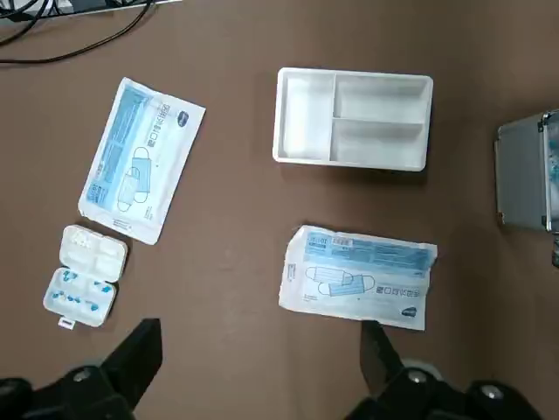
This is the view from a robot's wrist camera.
<question>From the tips of the fingers, how far is it to the white tray near (338, 118)? Tell me briefly.</question>
<answer>Something like 444 mm.</answer>
